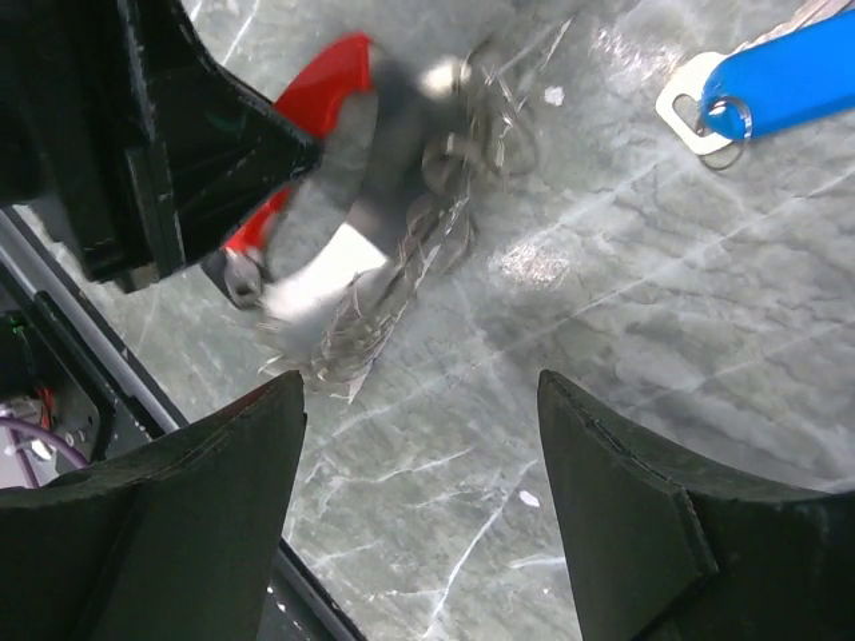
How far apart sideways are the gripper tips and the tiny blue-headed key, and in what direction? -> I'd say 9.3 cm right.
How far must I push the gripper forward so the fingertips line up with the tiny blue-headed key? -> The tiny blue-headed key is 4.8 cm ahead.
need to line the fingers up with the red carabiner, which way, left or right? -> The answer is left.
